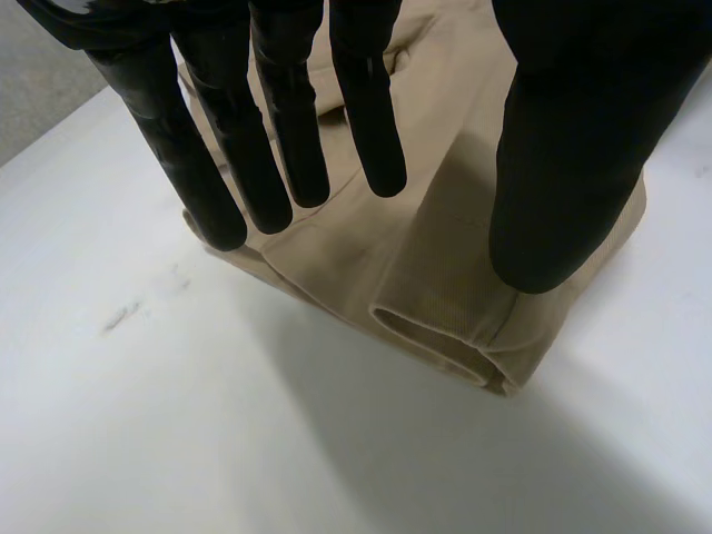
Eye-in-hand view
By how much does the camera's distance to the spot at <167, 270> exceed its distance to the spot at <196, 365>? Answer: 6.2cm, approximately.
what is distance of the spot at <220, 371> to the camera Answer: Looks like 21.3cm.
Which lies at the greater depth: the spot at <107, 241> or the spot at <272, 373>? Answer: Probably the spot at <107, 241>.
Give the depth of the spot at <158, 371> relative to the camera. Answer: I'd estimate 22.9cm.
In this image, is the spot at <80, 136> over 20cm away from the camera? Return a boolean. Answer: True
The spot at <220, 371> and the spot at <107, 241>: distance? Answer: Just about 20.2cm.
